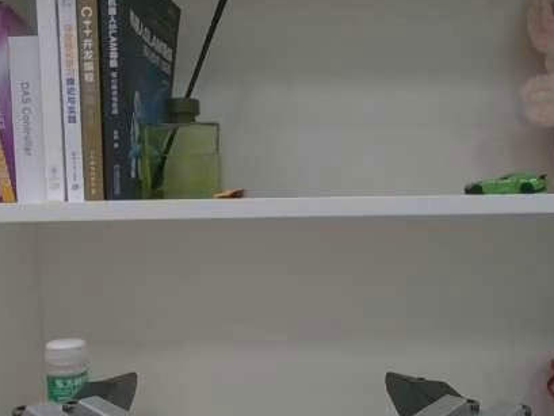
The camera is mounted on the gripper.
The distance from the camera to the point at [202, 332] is 724 mm.
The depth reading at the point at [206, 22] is 725 mm.
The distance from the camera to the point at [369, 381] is 749 mm.
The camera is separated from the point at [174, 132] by 600 mm.
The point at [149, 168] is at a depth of 601 mm.
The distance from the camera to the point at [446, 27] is 761 mm.
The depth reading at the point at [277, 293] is 736 mm.
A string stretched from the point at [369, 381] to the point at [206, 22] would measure 539 mm.
